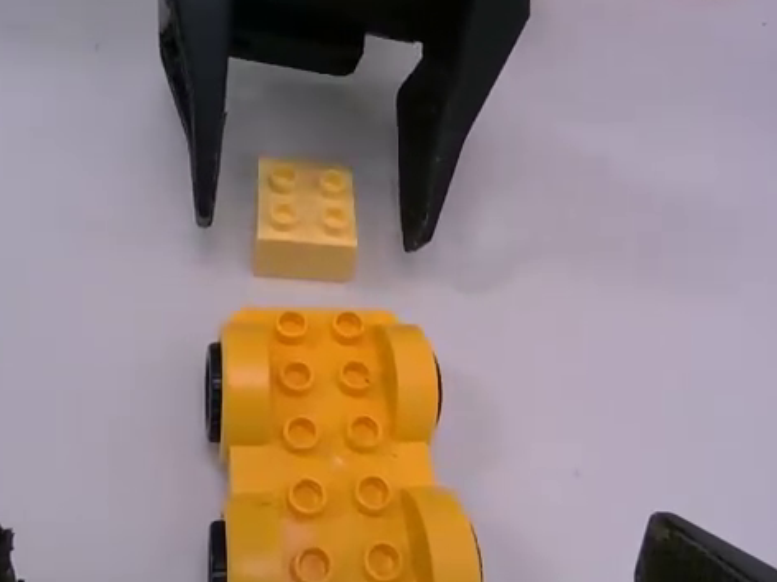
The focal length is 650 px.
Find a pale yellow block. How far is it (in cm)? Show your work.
Pixel: (307, 207)
Endpoints: (303, 279), (310, 162)
Apparent size = sqrt((310 - 303)^2 + (279 - 162)^2) = 117 px
True size ≈ 4.0 cm
Distance from the camera = focal length * true size / apparent size = 650 * 4.0 / 117 = 22.2 cm
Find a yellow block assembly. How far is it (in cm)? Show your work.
Pixel: (346, 581)
Endpoints: (227, 501), (454, 497)
Apparent size = sqrt((454 - 227)^2 + (501 - 497)^2) = 227 px
True size ≈ 5.4 cm
Distance from the camera = focal length * true size / apparent size = 650 * 5.4 / 227 = 15.5 cm
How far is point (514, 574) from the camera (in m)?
0.175
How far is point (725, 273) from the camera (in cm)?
25.5
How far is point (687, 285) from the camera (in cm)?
24.8
